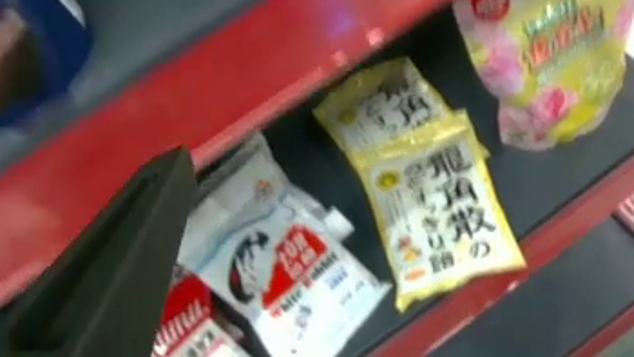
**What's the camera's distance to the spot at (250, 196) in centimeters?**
65.3 cm.

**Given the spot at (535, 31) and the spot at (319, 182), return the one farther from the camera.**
The spot at (319, 182).

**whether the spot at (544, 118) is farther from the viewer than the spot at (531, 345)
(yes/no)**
No.

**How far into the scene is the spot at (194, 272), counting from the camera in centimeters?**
63.7 cm.

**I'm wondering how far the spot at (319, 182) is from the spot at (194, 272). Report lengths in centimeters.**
16.9 cm.

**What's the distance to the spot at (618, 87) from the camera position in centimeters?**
60.6 cm.

